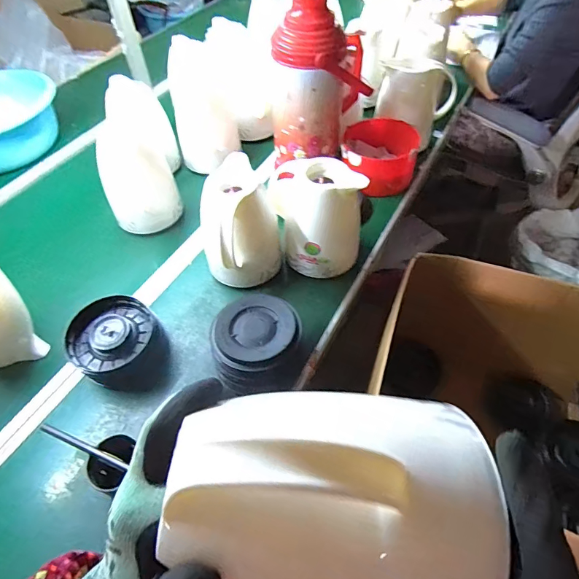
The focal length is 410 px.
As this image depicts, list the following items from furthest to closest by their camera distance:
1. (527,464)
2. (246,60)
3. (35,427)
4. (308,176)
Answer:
(246,60) → (308,176) → (35,427) → (527,464)

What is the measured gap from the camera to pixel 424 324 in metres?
0.898

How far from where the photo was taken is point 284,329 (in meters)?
0.607

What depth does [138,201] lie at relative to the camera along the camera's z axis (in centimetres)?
77.1

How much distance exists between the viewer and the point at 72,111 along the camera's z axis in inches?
39.69

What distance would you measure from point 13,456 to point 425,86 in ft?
3.425

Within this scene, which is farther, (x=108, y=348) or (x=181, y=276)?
(x=181, y=276)

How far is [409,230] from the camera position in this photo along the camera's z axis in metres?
1.258

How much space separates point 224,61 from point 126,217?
0.571 metres

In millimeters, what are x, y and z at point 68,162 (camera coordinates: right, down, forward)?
(-486, -280, 897)

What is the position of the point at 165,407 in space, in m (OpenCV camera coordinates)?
(-0.081, 0.077, 0.267)

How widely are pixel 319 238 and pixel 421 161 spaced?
0.512m

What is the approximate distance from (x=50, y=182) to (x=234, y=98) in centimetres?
47.2

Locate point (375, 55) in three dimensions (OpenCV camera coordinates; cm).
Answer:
(22.6, -61.2, 106.5)

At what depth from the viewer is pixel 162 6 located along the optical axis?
2079mm

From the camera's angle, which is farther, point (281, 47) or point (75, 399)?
point (281, 47)

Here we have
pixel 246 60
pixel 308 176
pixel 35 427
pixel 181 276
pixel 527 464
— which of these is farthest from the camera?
pixel 246 60

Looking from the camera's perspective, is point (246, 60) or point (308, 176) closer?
point (308, 176)

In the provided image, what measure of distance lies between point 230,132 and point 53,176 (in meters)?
0.396

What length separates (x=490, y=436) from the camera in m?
0.917

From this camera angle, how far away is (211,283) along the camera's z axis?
29.94 inches

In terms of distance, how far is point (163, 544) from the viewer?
22.4 centimetres

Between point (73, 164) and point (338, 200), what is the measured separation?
614mm
